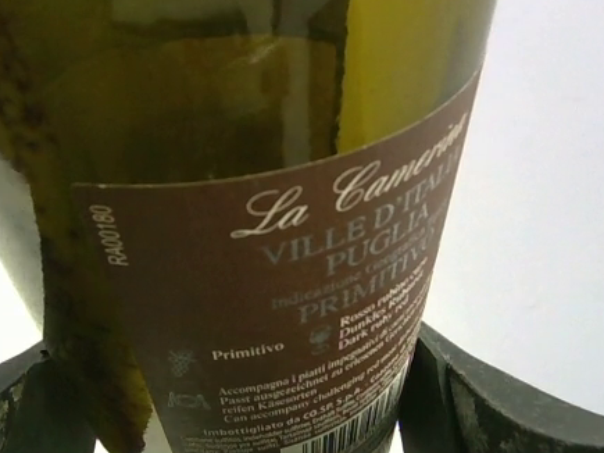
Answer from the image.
**Question:** Between the surface at x=32, y=220 and the surface at x=536, y=77, what's the distance?
**Answer:** 45.8 centimetres

**Question:** How far is the surface at x=293, y=395 from the surface at x=571, y=196?
**Answer:** 45.7 centimetres

**Question:** Which object lies further away from the lens, the surface at x=293, y=395 or the surface at x=536, y=77?
**Answer:** the surface at x=536, y=77

**Question:** How far are the surface at x=203, y=400 and the surface at x=303, y=166 from each other?
**Answer:** 4.0 centimetres

**Question:** Need the camera-distance difference: the surface at x=571, y=196 minus the surface at x=404, y=306.
**Answer:** 38.8 centimetres

